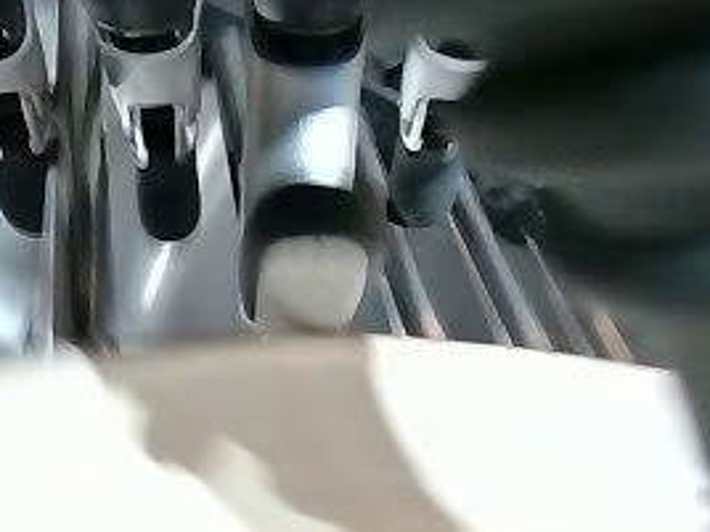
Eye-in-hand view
Q1. Pick the nearer of the spot at (298, 260) and the spot at (698, 324).
(A) the spot at (698, 324) (B) the spot at (298, 260)
A1. A

Q2. What's the range from the camera to the spot at (541, 236)?
(A) 4.6 inches (B) 2.9 inches
A2. B

Q3. The spot at (565, 17) — depth?
(A) 1.0 inches (B) 2.2 inches
A3. B

